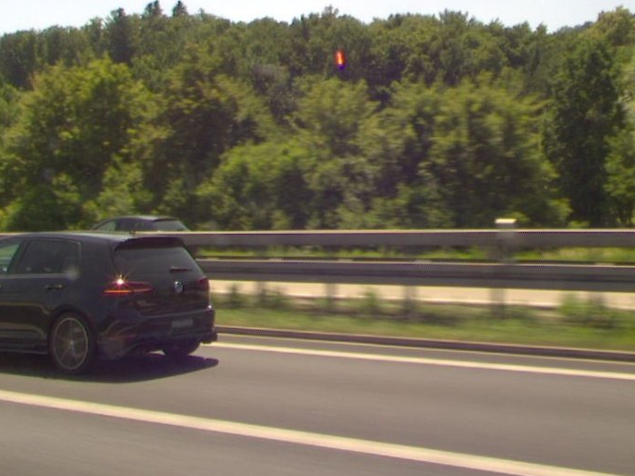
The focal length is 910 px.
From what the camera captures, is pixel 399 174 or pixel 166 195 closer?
pixel 399 174

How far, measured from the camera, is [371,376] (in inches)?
366

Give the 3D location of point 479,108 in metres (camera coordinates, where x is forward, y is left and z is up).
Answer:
(32.51, -5.84, 4.49)

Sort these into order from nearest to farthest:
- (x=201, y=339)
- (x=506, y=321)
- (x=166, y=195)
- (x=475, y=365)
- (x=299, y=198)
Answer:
(x=201, y=339) → (x=475, y=365) → (x=506, y=321) → (x=299, y=198) → (x=166, y=195)

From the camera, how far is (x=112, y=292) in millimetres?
9096

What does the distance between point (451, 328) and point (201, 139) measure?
28.9m

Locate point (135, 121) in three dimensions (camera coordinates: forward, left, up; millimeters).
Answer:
(46542, 9278, 5729)

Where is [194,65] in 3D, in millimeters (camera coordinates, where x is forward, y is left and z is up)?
(40545, 5439, 7422)

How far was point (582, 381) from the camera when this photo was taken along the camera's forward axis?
28.9 feet

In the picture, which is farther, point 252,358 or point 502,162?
point 502,162

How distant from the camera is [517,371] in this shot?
9416 millimetres

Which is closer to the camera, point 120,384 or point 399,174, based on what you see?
point 120,384

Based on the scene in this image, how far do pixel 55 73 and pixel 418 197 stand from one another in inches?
958

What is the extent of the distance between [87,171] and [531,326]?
36.3m

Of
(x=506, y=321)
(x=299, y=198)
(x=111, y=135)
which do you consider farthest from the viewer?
(x=111, y=135)

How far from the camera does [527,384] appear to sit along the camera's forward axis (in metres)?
8.48

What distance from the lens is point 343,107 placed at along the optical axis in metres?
36.7

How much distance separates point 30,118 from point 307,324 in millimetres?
37552

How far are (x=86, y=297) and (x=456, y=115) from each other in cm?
2525

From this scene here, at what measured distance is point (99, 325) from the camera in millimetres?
9155

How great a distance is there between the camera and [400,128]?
1302 inches

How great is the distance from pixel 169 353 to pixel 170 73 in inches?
1344

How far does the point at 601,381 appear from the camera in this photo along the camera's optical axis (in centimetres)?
866
